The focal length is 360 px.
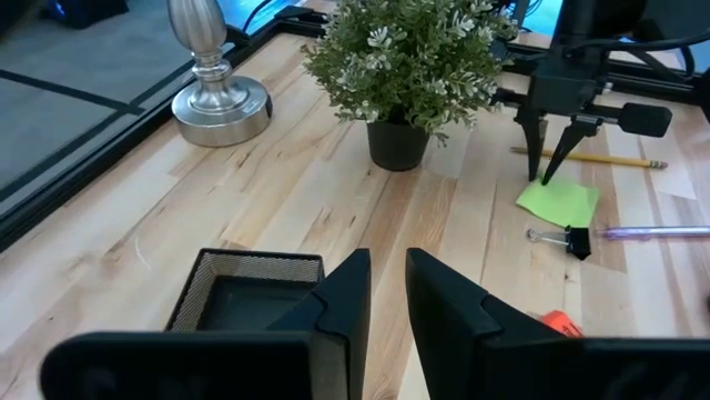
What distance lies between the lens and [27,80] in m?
2.18

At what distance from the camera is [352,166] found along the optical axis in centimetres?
44.5

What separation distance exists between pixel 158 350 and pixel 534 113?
1.417 feet

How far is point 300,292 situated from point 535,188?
298mm

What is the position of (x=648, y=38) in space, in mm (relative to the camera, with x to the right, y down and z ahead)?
(243, -138, 297)

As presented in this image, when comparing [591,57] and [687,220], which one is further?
[687,220]

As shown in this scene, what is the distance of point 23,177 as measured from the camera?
1.60m

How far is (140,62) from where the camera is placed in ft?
7.80

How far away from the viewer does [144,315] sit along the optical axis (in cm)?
30.8

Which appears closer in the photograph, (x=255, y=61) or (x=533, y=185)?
(x=533, y=185)

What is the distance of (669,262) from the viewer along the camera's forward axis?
35.5cm

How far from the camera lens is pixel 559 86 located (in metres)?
0.34

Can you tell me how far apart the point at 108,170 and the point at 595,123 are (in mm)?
554

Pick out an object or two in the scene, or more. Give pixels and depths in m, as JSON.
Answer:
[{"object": "black organizer", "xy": [239, 290], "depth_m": 0.319}]

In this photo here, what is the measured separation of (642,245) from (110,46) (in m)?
3.20

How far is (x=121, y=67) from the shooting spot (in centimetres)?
232.0

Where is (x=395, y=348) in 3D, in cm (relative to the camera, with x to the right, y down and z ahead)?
(3.1, 11.8, 29.3)

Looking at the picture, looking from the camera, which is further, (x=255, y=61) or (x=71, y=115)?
(x=71, y=115)
